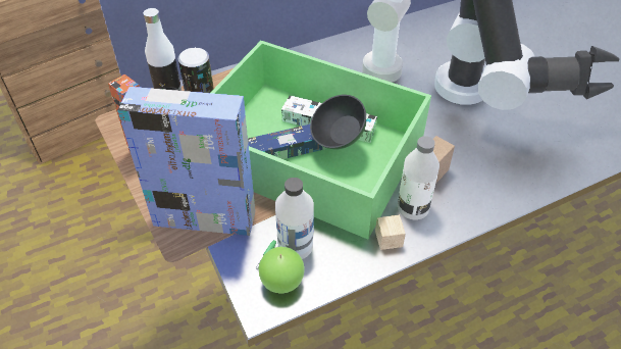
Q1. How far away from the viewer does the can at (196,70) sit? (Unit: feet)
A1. 4.2 ft

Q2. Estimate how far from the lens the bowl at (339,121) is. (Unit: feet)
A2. 4.1 ft

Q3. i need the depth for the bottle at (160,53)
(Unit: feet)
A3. 4.1 ft

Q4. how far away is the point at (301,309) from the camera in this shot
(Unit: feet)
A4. 3.4 ft

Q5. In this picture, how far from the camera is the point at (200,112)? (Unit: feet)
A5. 3.0 ft

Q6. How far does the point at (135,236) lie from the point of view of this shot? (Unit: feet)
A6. 7.2 ft

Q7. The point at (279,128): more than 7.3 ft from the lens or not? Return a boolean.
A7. false

